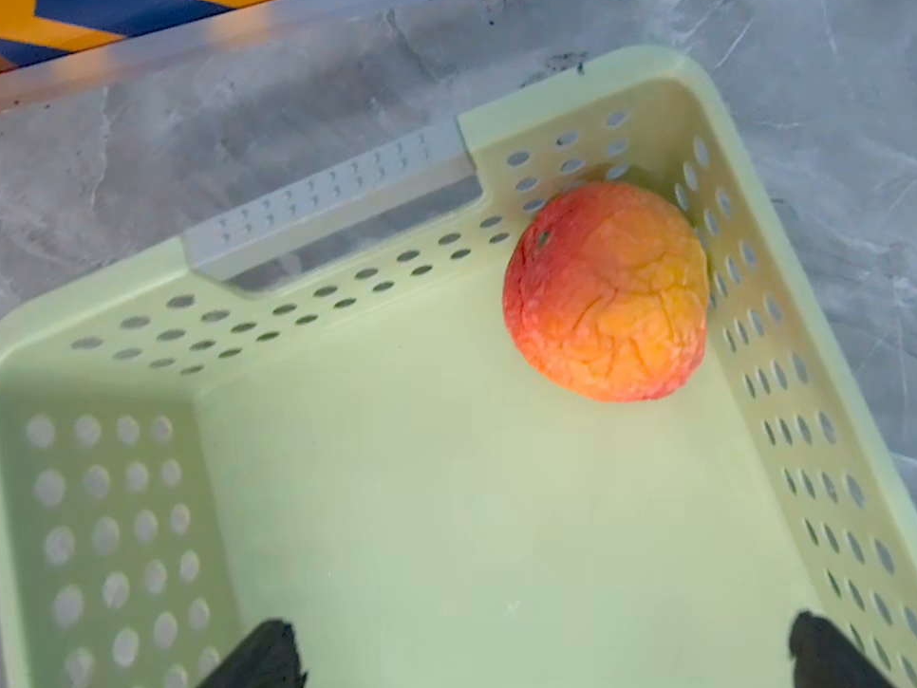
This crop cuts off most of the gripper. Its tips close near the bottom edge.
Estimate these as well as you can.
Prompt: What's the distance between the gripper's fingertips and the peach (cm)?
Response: About 9.9 centimetres

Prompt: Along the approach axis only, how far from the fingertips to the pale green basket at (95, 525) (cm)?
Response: About 7.5 centimetres

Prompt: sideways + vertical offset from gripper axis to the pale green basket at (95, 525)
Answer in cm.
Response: 13.2 centimetres left; 5.2 centimetres down

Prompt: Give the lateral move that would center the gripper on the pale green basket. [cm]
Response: 13.2 centimetres left

